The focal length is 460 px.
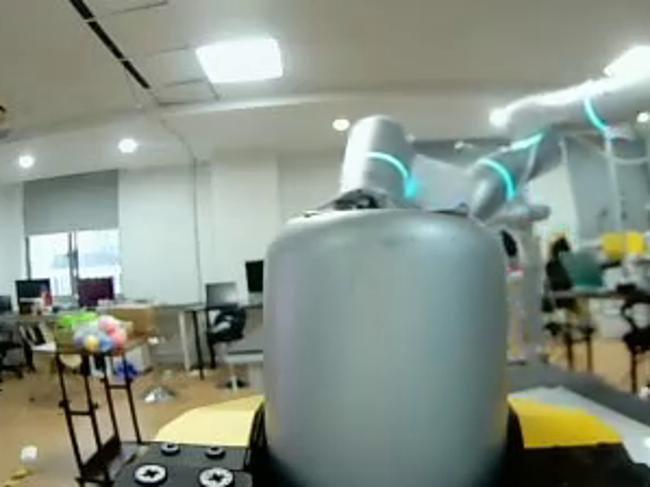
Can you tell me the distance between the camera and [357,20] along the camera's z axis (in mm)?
2886

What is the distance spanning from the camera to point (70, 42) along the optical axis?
258.8cm

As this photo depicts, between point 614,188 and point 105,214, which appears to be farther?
point 105,214

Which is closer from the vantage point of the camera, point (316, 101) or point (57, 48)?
point (57, 48)

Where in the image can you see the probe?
(379, 385)

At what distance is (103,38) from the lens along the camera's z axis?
8.664ft

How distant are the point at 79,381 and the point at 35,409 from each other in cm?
79.9

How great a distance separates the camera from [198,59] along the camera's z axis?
3.214 m

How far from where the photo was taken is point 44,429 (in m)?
2.779

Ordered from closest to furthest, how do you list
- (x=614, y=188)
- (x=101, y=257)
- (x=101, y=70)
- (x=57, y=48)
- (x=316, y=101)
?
(x=57, y=48)
(x=101, y=70)
(x=316, y=101)
(x=614, y=188)
(x=101, y=257)

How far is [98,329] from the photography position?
2.028 m

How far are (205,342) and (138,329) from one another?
268.9 centimetres

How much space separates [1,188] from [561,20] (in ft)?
22.387

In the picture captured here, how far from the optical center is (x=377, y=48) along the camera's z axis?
10.871 ft

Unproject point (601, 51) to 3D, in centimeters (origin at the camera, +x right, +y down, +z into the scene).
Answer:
(240.4, -169.4, 327.5)

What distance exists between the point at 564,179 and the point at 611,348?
9.161 ft

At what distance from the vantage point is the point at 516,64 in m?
3.624

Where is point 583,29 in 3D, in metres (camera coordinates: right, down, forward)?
(2.000, -1.684, 2.921)
